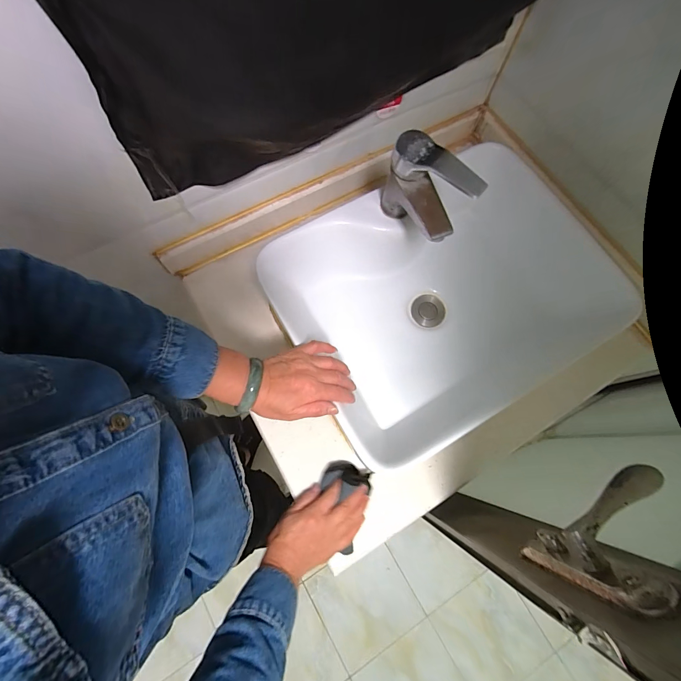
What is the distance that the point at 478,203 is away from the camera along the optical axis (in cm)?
62.9

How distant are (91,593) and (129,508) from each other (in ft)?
0.16

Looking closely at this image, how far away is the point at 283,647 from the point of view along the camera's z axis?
0.38 m

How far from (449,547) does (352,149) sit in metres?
1.22

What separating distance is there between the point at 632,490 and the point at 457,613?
1142mm

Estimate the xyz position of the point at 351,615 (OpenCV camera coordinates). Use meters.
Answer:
(0.035, 0.892, 1.105)

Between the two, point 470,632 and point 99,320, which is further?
point 470,632

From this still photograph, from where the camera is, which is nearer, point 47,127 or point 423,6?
point 47,127

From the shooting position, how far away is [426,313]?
2.005 ft

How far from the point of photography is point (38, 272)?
280 mm

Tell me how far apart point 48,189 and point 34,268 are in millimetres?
196

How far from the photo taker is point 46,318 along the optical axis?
270 mm

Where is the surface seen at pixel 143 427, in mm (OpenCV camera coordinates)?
(-147, 65, 254)

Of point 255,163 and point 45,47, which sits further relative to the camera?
point 255,163

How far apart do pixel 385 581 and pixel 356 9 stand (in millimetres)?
1419

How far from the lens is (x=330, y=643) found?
1074 mm

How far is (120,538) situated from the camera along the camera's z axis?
0.20m

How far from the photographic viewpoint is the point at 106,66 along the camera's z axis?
0.31m

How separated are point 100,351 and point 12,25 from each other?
268 millimetres

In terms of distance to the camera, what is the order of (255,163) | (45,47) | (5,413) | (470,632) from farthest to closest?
(470,632) → (255,163) → (45,47) → (5,413)

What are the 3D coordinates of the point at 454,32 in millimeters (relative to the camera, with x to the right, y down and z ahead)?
(165, -445, 492)

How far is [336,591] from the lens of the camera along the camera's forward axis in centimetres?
112.3

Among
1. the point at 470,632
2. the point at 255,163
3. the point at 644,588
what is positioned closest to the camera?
the point at 644,588
